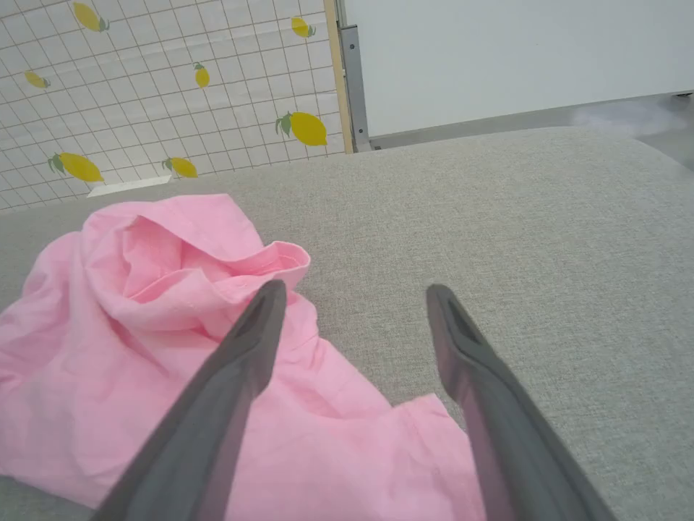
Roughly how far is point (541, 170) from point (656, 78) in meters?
1.08

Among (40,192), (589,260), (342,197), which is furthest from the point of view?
(40,192)

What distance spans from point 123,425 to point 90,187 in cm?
100.8

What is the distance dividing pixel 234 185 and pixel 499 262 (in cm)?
27.5

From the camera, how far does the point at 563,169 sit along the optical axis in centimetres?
32.4

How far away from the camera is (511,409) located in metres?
0.07

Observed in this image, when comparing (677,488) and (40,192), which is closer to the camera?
(677,488)

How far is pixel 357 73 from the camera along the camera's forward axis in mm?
932

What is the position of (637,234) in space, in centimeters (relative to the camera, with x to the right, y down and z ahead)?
(20.6, -1.9, 25.1)

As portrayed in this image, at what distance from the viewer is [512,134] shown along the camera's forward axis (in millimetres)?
393

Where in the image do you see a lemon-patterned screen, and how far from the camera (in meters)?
(97, 87), 0.768 meters

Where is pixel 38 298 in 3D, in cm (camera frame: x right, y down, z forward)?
(-18.7, 2.3, 20.9)

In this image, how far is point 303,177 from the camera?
1.209 ft

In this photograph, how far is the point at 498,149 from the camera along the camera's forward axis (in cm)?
36.6

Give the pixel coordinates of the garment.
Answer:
(118, 325)

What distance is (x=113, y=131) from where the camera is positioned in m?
0.84

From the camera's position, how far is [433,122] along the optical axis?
1.06 meters

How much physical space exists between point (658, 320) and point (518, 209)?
12.0 cm
